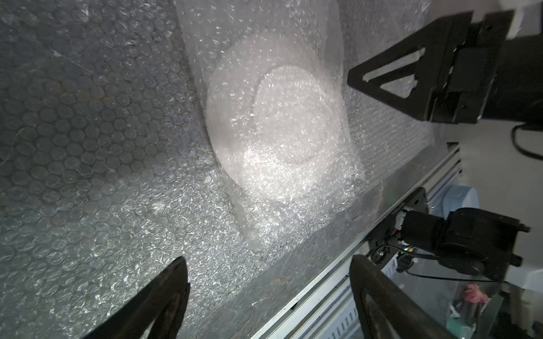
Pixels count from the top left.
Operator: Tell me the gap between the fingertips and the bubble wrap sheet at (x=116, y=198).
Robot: It measures 156 mm.
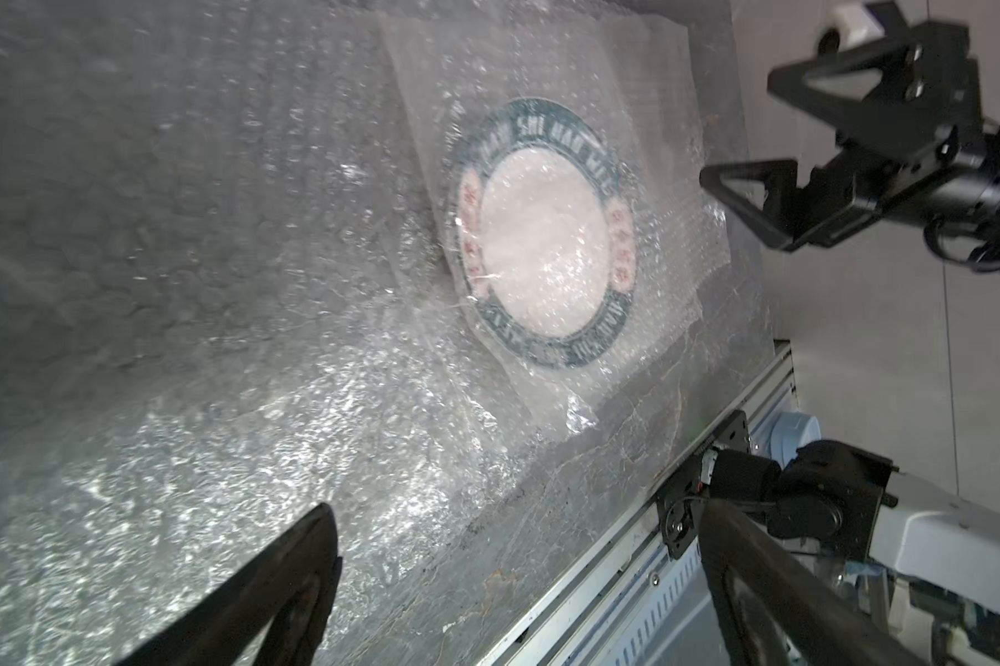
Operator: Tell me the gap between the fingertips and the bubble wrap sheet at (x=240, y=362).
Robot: It measures 147 mm.
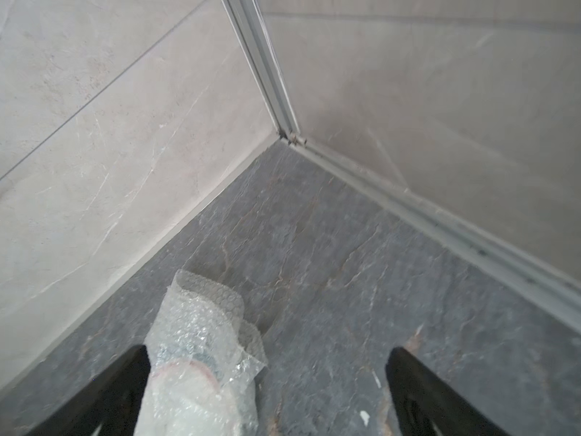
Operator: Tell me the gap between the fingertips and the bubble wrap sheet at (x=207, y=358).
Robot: It measures 226 mm.
